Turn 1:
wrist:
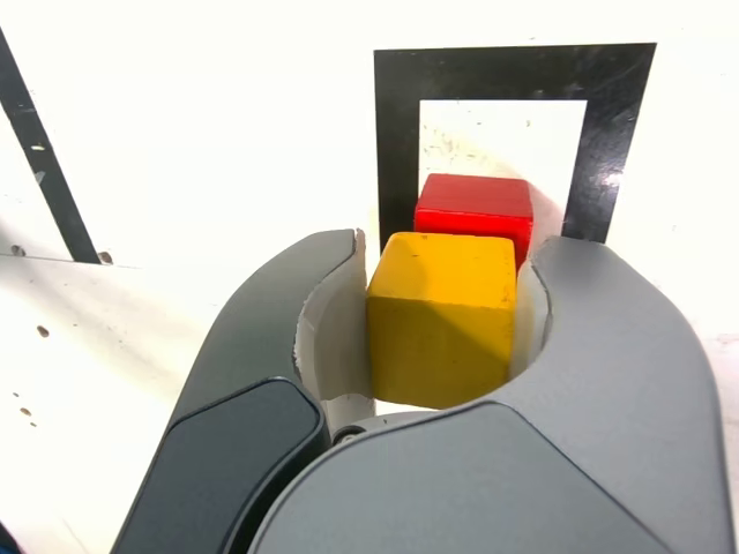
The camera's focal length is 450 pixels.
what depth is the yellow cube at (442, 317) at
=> Approximately 11.5cm
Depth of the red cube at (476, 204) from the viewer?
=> Approximately 16.0cm
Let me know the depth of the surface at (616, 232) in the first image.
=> Approximately 18.6cm
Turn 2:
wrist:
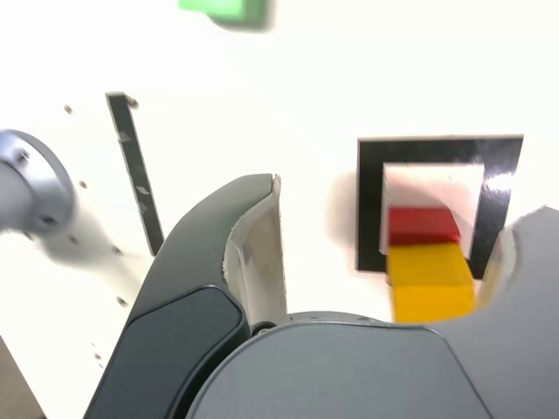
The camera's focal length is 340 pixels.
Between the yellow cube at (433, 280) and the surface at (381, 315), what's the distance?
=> Approximately 12.4cm
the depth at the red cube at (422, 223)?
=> Approximately 21.6cm
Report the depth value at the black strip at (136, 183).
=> Approximately 29.3cm
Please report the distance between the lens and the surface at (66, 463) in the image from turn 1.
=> Approximately 41.0cm
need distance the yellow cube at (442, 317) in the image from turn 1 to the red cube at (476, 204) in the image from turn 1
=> Approximately 6.1cm
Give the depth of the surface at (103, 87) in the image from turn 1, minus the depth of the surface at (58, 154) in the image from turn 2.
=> -9.6cm
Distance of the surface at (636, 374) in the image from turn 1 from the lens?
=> Approximately 6.6cm
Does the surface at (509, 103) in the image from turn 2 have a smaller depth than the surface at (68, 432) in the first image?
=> Yep
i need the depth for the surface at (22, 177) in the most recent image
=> Approximately 29.3cm
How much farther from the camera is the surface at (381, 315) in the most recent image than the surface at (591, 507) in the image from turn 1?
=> 23.5cm
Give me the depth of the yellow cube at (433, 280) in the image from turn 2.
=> Approximately 17.4cm
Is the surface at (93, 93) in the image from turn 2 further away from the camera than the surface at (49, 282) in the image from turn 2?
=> Nope
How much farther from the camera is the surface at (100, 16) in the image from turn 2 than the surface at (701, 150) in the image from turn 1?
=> 7.6cm
